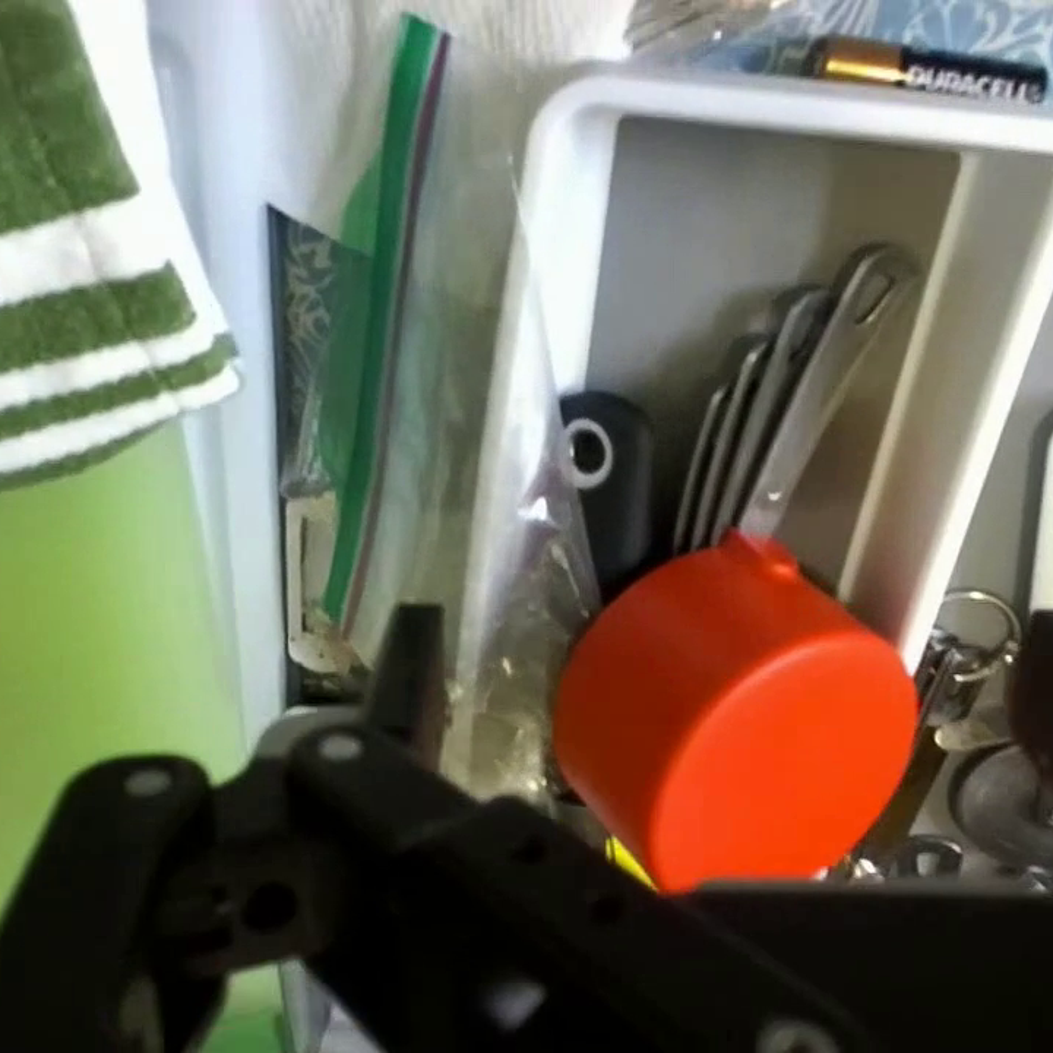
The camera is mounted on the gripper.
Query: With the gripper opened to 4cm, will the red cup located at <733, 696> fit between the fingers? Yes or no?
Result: no
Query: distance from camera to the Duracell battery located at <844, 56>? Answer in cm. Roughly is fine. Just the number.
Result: 24
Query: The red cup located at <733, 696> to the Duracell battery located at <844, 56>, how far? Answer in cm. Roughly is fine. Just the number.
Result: 15
